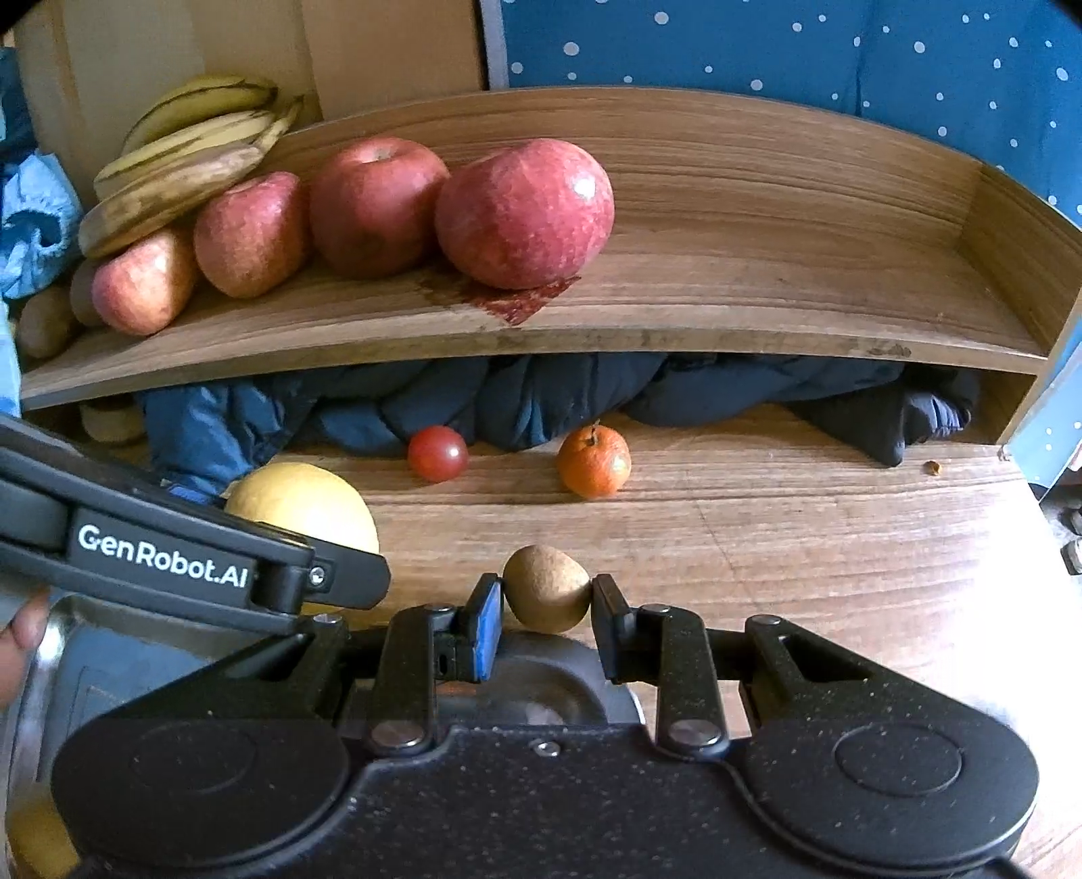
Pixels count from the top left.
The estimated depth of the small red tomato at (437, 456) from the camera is 8.2 inches.
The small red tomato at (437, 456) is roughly 1.0 inches across.
